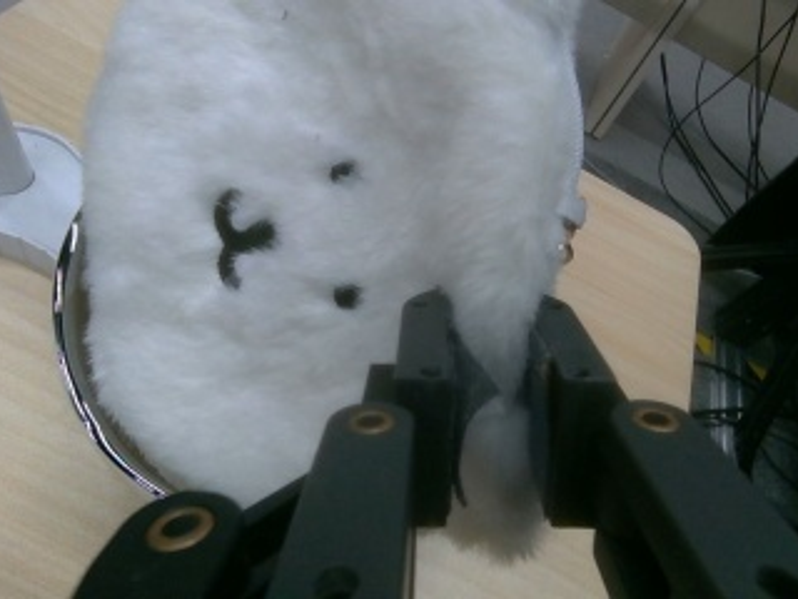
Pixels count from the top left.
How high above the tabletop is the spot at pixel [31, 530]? It's 0.000 meters up.
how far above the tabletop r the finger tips The tips are 0.128 meters up.
